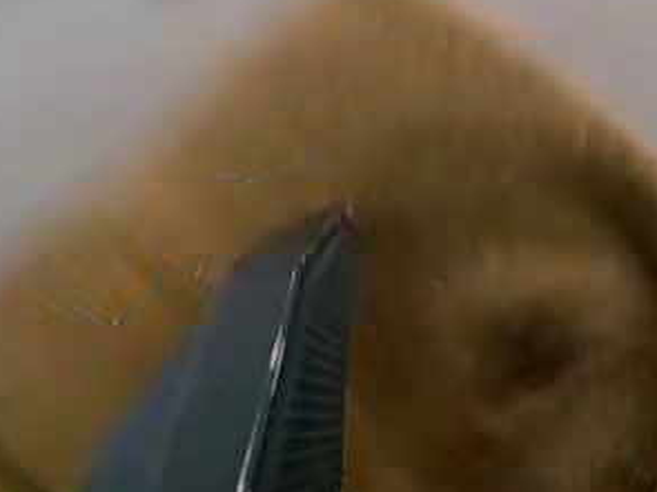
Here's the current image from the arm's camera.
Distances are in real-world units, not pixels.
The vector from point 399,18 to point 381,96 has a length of 1cm.
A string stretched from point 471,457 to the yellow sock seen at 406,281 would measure 2cm.
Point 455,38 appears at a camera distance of 11cm.
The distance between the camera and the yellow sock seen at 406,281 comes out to 10cm.
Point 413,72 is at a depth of 11cm.
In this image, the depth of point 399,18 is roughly 11cm.
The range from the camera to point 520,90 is 10cm.
